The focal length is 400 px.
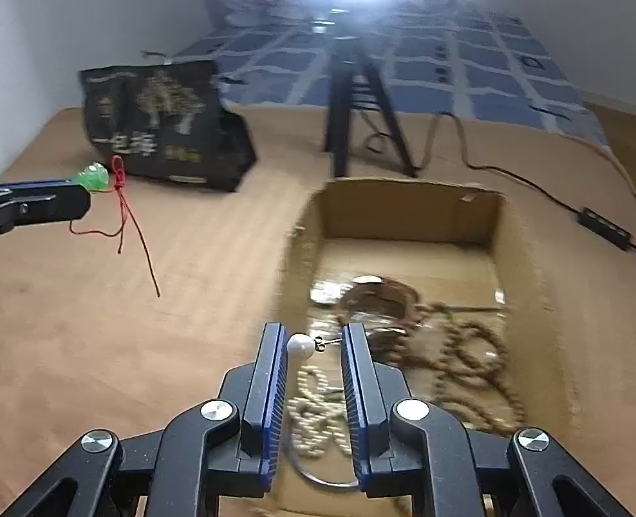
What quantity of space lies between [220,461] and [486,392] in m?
0.232

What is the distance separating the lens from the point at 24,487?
204mm

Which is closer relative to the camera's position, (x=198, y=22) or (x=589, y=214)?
(x=589, y=214)

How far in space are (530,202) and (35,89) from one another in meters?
0.828

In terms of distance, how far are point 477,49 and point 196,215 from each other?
80.8 centimetres

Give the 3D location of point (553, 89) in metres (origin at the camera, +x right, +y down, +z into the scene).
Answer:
(0.481, -0.333, 0.646)

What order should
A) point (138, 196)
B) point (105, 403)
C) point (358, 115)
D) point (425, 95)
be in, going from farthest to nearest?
point (425, 95) → point (358, 115) → point (138, 196) → point (105, 403)

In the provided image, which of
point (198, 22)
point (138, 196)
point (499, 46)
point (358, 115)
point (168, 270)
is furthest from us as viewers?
point (198, 22)

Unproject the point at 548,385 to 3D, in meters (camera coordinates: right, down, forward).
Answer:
(0.142, 0.080, 0.206)

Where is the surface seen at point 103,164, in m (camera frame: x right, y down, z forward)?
(-0.312, -0.132, 0.504)

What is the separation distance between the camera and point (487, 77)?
68.1 cm

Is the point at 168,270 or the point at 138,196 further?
the point at 138,196

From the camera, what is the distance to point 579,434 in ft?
0.711

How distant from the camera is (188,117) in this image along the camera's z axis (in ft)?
1.286

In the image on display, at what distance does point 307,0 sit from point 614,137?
117.8 cm

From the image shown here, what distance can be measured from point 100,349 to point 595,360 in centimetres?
40.7

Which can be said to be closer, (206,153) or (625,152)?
(206,153)

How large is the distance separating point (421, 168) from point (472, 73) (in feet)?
1.355

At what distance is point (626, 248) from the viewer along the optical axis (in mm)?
330

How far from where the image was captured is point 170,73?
0.363m

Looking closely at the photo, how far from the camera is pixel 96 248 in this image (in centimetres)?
38.2

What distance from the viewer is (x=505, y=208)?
30.5 cm

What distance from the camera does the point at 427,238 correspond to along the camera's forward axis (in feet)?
1.149
